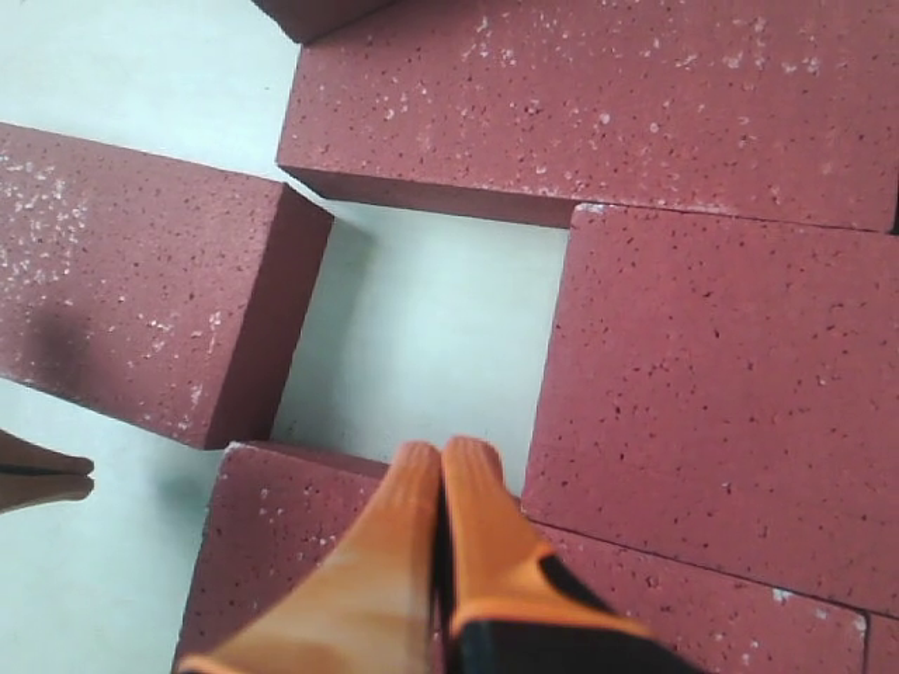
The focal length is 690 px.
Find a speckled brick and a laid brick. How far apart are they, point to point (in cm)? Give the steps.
Speckled brick: at (158, 274), depth ≈ 31.2 cm
Laid brick: at (306, 20), depth ≈ 30.1 cm
Offset across the image ≈ 12.9 cm
Depth offset = 31.2 - 30.1 = 1.1 cm
Distance = √(offset across the image² + depth offset²) = √(12.9² + 1.1²) = 12.9 cm
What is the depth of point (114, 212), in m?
0.325
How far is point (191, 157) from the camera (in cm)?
37.3
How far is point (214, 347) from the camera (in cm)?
29.9
